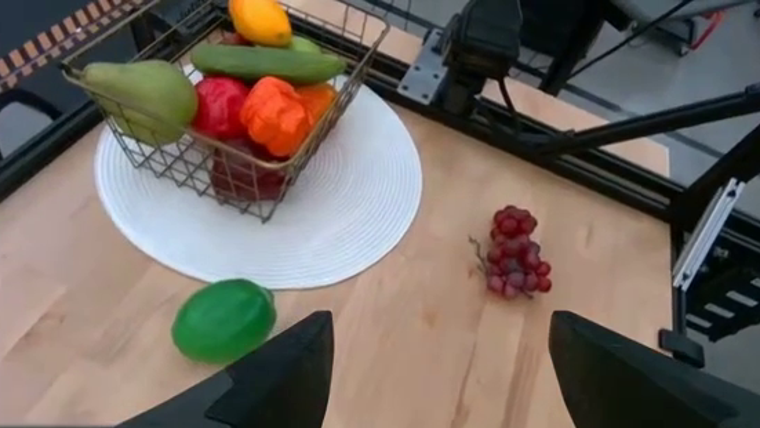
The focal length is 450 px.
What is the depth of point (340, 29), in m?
0.694
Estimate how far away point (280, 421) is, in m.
0.070
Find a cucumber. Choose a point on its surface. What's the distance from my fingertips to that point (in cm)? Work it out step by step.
Where the fingertips would meet: pixel (443, 331), depth ≈ 11.0 cm
Cucumber: pixel (247, 62), depth ≈ 47.4 cm
Forward = object depth - fingertip depth = 47.4 - 11.0 = 36.4 cm
Right of the fingertips ≈ -17.5 cm
Down from the fingertips ≈ -22.2 cm
Straight-line distance = √(forward² + right² + down²) = √(36.4² + (-17.5)² + (-22.2)²) = 46.1 cm
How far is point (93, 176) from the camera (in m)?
0.471
